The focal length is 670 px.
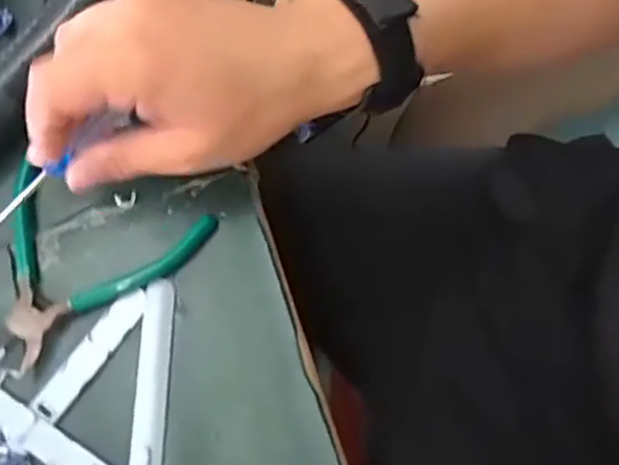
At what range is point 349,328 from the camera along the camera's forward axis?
50.6 centimetres

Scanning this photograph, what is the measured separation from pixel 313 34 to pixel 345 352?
0.27 metres

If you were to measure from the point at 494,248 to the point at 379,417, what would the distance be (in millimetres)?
146

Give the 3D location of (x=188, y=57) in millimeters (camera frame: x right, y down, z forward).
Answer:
(-51, -74, 275)

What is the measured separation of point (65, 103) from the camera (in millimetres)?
273

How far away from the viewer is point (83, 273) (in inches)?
13.34

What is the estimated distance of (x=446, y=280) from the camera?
0.49 metres

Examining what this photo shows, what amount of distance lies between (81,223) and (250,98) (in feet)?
0.42

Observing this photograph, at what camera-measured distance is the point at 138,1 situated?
0.951 feet

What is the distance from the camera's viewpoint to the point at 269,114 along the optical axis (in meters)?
0.29

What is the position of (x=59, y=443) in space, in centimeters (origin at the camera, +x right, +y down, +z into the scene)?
(-12.0, 10.1, 31.4)

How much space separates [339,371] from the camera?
19.82 inches

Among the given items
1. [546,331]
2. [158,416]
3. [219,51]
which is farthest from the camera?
[546,331]

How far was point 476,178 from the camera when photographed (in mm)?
519

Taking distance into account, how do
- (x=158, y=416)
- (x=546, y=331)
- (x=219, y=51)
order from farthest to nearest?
(x=546, y=331) > (x=158, y=416) > (x=219, y=51)

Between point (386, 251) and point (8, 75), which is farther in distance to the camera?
point (386, 251)

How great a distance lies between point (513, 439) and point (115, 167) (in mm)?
334

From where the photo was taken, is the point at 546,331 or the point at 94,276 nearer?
the point at 94,276

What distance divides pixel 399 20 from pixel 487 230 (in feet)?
0.71

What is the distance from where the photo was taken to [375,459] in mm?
486

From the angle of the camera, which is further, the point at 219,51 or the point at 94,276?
the point at 94,276

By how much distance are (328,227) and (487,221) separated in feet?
0.37

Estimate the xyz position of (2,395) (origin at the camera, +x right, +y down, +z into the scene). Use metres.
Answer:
(-0.151, 0.080, 0.319)
